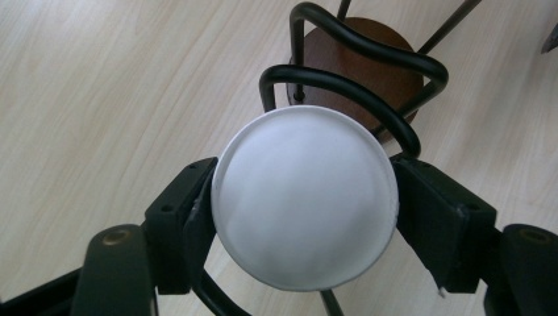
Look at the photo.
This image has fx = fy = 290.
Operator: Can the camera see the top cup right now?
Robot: Yes.
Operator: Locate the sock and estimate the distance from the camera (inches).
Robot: Not in view.
